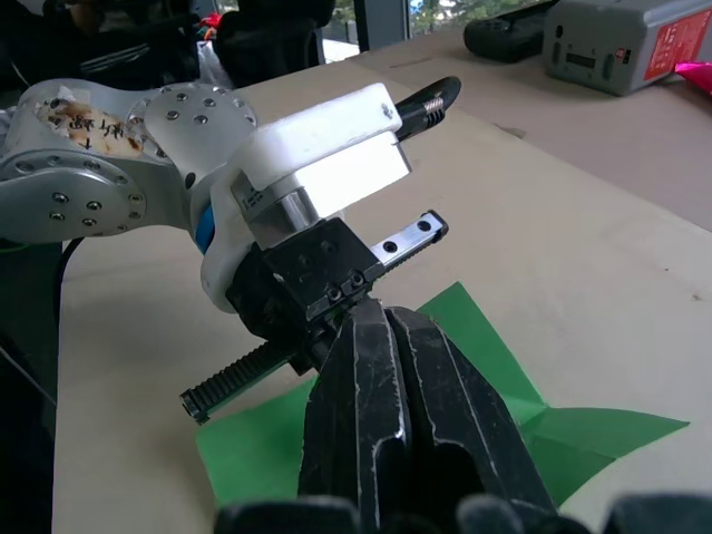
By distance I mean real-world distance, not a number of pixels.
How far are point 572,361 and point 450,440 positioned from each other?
0.180 metres

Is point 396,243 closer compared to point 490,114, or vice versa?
point 396,243

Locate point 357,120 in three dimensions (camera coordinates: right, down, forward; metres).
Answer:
(0.000, -0.037, 0.109)

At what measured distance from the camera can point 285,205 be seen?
0.106 meters

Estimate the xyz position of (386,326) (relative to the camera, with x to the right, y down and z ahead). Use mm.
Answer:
(5, 11, 80)

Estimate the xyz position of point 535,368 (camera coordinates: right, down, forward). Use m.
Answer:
(0.087, 0.049, 0.211)

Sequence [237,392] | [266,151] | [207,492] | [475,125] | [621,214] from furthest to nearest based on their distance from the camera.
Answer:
[475,125] → [621,214] → [207,492] → [237,392] → [266,151]

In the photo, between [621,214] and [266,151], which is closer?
[266,151]

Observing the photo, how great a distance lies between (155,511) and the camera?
0.634 feet

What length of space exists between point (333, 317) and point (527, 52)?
1.618ft

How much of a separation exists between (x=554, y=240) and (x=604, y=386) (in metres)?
0.107

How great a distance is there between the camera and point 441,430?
5.9cm

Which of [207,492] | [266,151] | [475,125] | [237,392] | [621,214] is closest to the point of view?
[266,151]

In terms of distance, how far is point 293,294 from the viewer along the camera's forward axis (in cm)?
14.8

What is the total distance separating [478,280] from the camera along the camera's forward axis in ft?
0.848

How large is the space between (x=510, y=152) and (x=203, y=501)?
1.087ft

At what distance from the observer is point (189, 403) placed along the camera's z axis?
0.499ft

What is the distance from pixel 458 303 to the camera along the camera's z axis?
23.8 cm

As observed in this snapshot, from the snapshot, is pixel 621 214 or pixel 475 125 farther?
pixel 475 125

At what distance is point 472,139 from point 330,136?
0.314 m

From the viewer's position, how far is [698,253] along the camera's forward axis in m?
0.251

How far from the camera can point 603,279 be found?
0.247 meters

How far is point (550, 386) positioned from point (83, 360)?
0.872 feet
